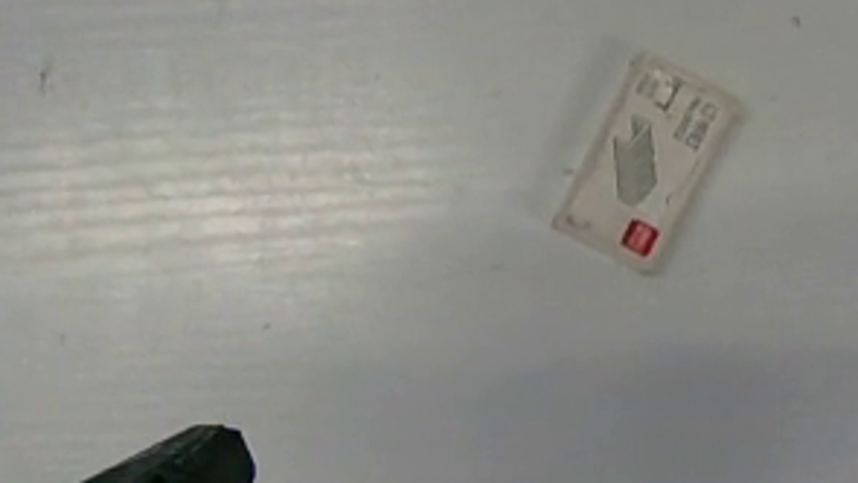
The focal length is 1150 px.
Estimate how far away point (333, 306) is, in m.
0.32
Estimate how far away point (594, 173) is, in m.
0.31
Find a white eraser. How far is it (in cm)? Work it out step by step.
Position in the image: (650, 155)
Edge pixels: (601, 252), (692, 76)
Size in pixels = √((692 − 601)² + (252 − 76)²) = 198 px
Real size ≈ 5.4 cm
Distance = focal length × real size ÷ size in pixels = 1150 × 5.4 ÷ 198 = 31.4 cm
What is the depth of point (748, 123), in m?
0.33
